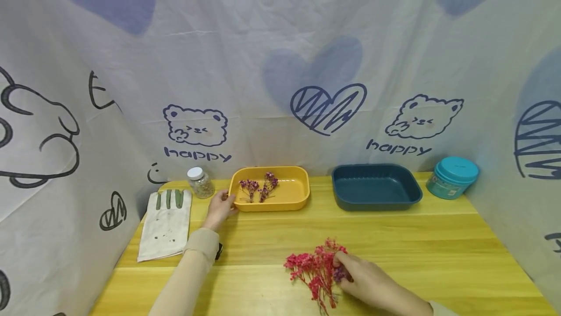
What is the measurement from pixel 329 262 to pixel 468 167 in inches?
19.10

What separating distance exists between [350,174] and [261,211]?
1.098 feet

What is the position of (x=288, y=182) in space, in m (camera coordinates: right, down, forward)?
(0.022, 0.095, 0.764)

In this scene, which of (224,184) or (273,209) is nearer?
(273,209)

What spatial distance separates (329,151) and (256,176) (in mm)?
284

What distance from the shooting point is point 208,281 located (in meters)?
0.539

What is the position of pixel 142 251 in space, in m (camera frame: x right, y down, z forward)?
(-0.379, 0.280, 0.598)

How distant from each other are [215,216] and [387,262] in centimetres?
45.2

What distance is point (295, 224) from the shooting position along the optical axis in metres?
0.647

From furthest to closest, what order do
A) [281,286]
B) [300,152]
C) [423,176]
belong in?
[423,176]
[300,152]
[281,286]

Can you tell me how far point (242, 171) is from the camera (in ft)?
2.656

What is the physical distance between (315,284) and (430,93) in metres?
0.579

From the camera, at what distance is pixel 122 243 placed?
60.0 cm

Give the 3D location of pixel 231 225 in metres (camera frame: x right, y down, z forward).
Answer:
(-0.150, 0.219, 0.648)

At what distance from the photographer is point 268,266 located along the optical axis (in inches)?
22.01

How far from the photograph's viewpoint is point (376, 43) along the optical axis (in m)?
0.452

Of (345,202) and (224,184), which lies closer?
(345,202)

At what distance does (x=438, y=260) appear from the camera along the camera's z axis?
54.8 centimetres

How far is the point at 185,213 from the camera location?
68.4 centimetres

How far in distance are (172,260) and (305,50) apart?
65.4cm

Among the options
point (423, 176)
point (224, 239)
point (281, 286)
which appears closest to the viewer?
point (281, 286)

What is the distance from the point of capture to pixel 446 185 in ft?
2.115
